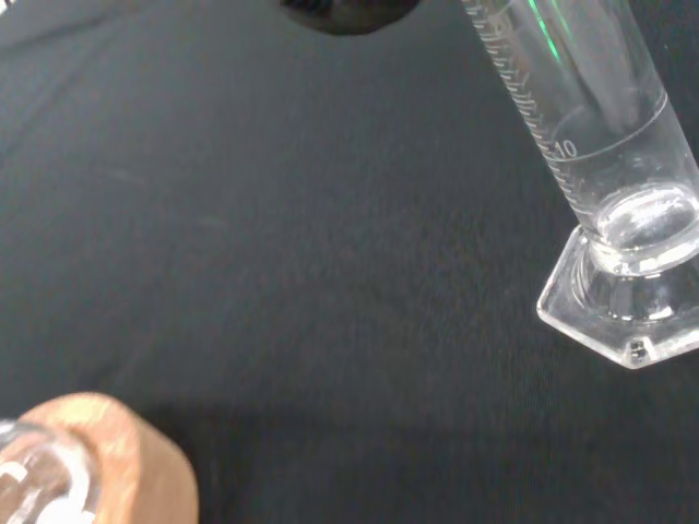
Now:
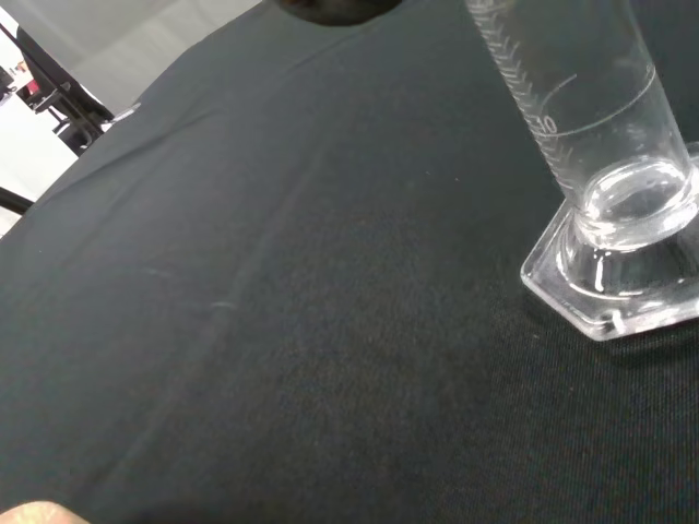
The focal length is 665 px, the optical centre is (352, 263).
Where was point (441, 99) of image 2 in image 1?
[418, 53]
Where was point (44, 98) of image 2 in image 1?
out of view
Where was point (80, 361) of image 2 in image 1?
[55, 255]
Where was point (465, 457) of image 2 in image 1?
[452, 382]
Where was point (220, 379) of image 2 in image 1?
[220, 293]
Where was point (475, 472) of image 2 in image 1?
[460, 393]
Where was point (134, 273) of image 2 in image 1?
[99, 171]
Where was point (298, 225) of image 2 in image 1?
[281, 155]
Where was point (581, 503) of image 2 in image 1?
[539, 421]
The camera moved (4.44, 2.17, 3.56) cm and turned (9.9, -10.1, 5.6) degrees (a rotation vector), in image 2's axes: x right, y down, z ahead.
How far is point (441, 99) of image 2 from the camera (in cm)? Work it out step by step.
Same point in image 1: (418, 53)
Lens distortion: small
Without the rotation = (418, 53) rotated by (-9.9, 10.1, -5.6) degrees = (519, 159)
Shift in x = 519 − 441 = 78 px
Pixels from centre = 519 − 352 = 167 px
Depth = (focal length × move right − pixels from centre × move ahead) / shift = (665 × 4.44 − 167 × 3.56) / 78 = (2952.6 − 594.52) / 78 = 2358.08 / 78 = 30.2 cm
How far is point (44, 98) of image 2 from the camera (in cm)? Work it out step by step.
Same point in image 1: out of view, so can't triangulate
Depth ≈ 350.4 cm
